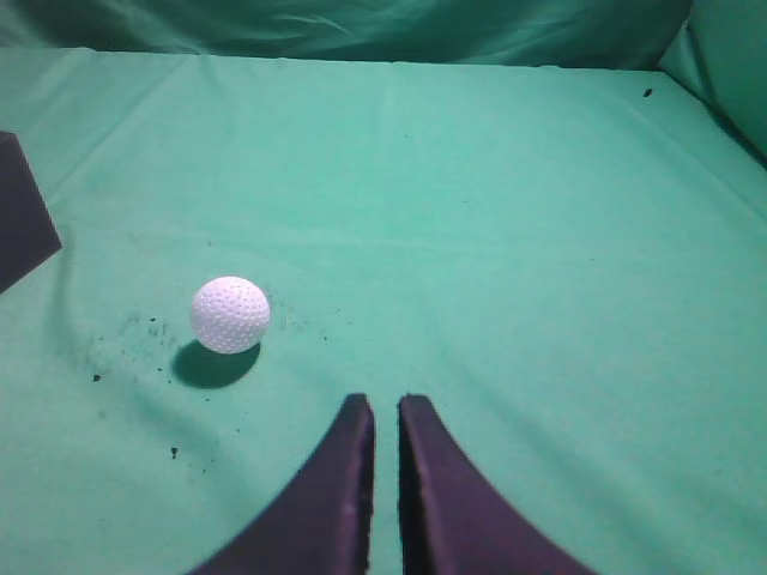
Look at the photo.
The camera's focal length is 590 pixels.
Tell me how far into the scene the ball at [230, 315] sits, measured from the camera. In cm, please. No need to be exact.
28
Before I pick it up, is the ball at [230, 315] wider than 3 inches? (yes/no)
No
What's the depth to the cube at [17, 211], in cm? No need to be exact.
34
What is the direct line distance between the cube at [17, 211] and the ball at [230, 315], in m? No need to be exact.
0.16
